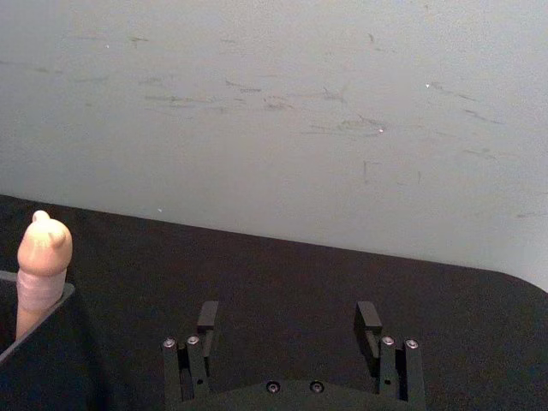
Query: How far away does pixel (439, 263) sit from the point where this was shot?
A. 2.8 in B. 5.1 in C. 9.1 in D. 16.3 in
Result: D
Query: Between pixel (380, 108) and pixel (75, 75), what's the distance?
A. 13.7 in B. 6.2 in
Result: A
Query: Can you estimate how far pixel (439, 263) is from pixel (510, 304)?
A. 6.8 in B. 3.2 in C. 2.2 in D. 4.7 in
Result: B
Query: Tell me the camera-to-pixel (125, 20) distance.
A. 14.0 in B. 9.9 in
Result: A
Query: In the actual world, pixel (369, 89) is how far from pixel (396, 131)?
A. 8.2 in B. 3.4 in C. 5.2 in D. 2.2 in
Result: D
